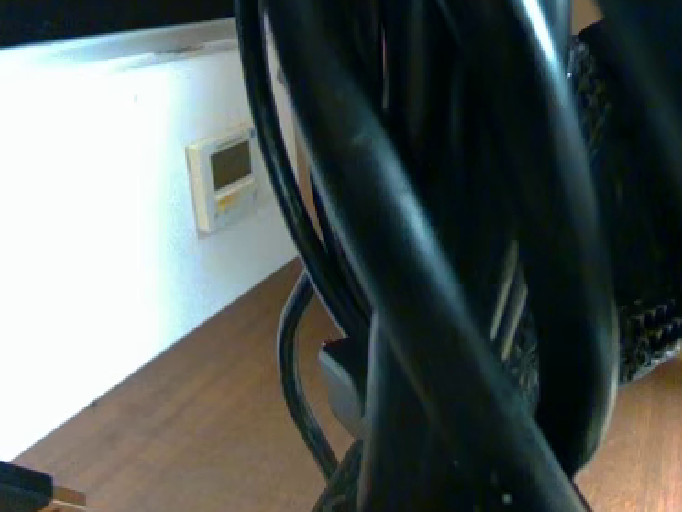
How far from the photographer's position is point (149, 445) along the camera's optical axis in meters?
0.699

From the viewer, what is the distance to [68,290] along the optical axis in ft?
2.296

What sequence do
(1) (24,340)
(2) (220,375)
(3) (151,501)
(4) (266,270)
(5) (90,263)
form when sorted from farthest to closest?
(4) (266,270) > (2) (220,375) > (5) (90,263) > (1) (24,340) > (3) (151,501)

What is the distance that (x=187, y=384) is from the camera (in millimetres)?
786

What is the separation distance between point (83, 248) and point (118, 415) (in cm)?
20.0

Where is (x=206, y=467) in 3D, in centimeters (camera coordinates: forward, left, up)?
(66.4, 14.2, -22.7)

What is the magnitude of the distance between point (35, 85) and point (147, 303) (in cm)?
29.3

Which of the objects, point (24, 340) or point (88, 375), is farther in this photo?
point (88, 375)

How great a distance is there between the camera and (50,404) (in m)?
0.713

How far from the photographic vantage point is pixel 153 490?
64.1 centimetres

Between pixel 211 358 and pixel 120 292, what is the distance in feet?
0.491

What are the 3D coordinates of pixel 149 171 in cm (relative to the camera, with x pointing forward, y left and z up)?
(75.6, 22.5, 10.1)

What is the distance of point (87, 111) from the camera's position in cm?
66.8

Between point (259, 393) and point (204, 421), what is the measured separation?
7.3 cm

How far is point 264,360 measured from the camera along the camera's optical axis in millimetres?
825

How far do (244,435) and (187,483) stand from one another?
81mm

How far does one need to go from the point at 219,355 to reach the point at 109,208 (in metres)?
0.242

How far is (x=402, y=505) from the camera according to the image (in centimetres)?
6.6

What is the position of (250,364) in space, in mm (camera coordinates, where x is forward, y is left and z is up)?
(818, 117, -144)

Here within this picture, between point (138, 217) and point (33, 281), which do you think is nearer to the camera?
point (33, 281)

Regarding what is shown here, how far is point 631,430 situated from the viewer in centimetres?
67.3

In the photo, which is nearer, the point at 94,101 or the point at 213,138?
the point at 94,101

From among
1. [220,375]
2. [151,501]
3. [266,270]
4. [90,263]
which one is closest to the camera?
[151,501]
